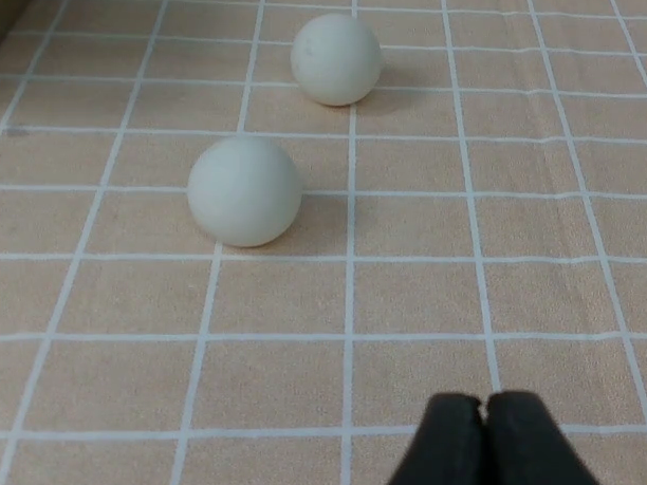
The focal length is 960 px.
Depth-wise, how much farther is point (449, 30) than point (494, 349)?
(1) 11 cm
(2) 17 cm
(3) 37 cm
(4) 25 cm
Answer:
(2) 17 cm
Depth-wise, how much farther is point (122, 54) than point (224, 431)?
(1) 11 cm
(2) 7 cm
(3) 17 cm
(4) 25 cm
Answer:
(3) 17 cm
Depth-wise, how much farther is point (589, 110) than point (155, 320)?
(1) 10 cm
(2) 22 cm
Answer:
(1) 10 cm
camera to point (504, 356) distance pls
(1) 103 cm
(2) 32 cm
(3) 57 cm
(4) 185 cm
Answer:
(2) 32 cm
